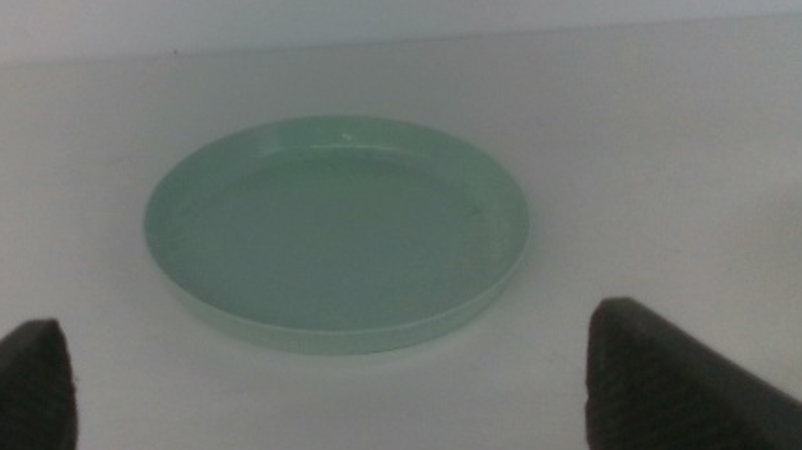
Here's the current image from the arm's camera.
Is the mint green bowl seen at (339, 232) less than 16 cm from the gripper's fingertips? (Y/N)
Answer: N
